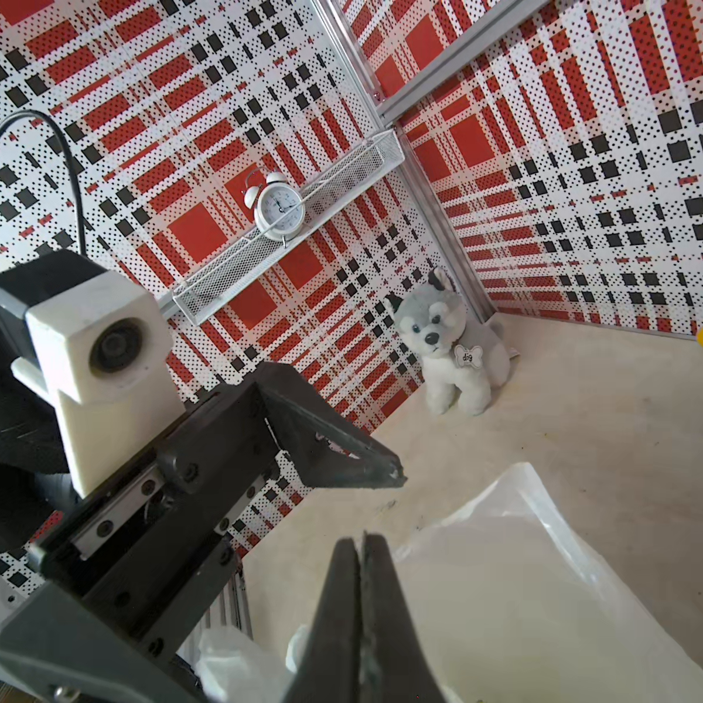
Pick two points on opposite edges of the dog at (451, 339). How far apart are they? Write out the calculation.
Actual span ≈ 22.5 cm
Endpoints: (427, 281), (482, 411)
Apparent span = √((482 - 427)² + (411 - 281)²) = 141 px
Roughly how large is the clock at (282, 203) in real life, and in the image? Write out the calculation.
Actual span ≈ 8.2 cm
Endpoints: (255, 223), (298, 193)
Apparent span = √((298 - 255)² + (223 - 193)²) = 52 px
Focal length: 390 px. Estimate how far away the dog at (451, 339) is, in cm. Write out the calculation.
Depth = focal length · actual span / apparent span = 390 · 22.5 / 141 = 62.2 cm
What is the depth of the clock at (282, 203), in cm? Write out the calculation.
Depth = focal length · actual span / apparent span = 390 · 8.2 / 52 = 61.5 cm
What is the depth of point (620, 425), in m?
0.505
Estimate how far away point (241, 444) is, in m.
0.197
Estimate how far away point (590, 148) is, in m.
0.511
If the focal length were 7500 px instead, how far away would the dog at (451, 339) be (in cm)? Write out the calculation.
Depth = focal length · actual span / apparent span = 7500 · 22.5 / 141 = 1196.8 cm
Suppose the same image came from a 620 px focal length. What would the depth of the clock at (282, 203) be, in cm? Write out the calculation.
Depth = focal length · actual span / apparent span = 620 · 8.2 / 52 = 97.8 cm
